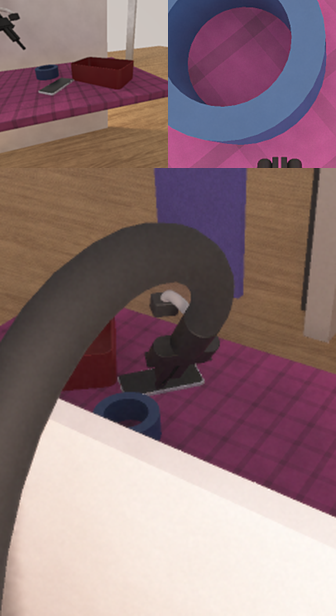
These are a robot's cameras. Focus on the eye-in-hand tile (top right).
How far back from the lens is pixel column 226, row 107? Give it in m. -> about 0.225 m
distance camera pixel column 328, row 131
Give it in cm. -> about 25.9 cm
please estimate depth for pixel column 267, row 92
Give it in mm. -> about 222 mm
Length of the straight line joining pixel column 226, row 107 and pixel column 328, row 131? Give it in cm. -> about 7.4 cm
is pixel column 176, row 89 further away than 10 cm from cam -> yes
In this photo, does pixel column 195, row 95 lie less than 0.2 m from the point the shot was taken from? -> no
